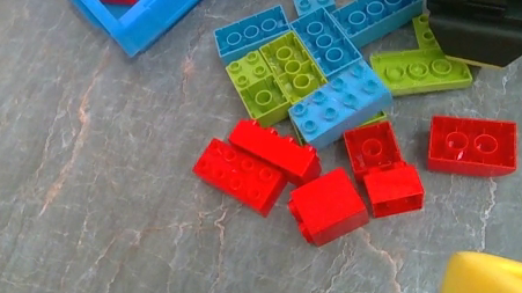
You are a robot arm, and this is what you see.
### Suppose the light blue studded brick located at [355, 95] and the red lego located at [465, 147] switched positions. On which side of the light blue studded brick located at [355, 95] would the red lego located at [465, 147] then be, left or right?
Left

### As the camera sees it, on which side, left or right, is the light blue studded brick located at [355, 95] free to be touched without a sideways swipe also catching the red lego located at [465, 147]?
Left

